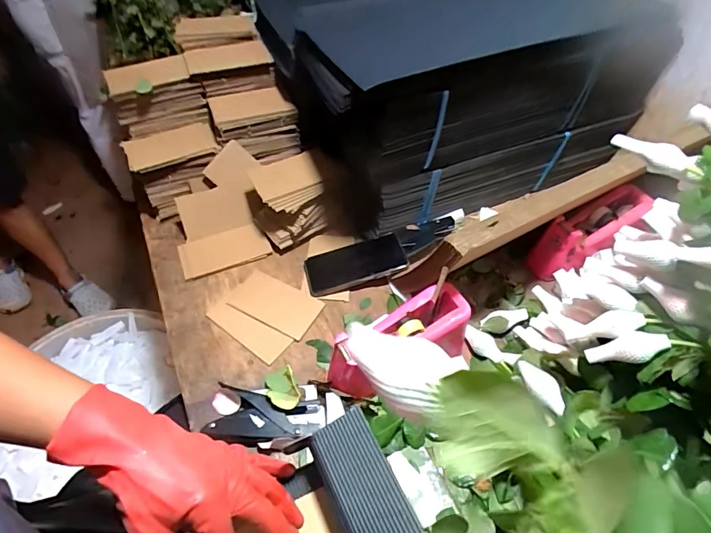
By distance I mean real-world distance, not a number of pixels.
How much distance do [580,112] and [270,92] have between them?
53.2cm

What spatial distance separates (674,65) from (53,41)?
193.2 cm

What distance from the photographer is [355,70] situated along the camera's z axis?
1.092m

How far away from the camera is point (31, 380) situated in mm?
351

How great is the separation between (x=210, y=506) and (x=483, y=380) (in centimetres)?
27.7

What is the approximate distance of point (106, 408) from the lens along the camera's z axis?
35.3 centimetres

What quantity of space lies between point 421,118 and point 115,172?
1.812 m

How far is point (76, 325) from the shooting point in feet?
3.815

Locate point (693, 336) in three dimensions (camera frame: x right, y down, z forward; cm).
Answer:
(36.2, 7.5, 45.9)

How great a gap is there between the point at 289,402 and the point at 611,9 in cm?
98.8

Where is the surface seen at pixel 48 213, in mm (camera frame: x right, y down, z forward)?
(-1488, -258, 2074)

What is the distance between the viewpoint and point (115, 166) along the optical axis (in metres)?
1.944

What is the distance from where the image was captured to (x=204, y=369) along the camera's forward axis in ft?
1.998

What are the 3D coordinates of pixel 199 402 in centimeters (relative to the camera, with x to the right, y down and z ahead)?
(-21.3, 18.6, 58.4)

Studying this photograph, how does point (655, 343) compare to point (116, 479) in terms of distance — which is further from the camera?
point (655, 343)

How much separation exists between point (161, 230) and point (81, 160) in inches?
66.31

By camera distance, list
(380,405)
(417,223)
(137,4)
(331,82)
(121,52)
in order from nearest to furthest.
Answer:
1. (380,405)
2. (331,82)
3. (417,223)
4. (137,4)
5. (121,52)

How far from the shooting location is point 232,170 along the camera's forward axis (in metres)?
0.739

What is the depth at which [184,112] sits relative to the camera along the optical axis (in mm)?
732

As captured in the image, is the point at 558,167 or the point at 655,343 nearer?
the point at 655,343

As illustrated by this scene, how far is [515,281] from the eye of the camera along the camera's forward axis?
2.352ft

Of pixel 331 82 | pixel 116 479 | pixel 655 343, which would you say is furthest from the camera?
pixel 331 82

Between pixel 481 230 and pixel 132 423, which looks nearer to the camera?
pixel 132 423
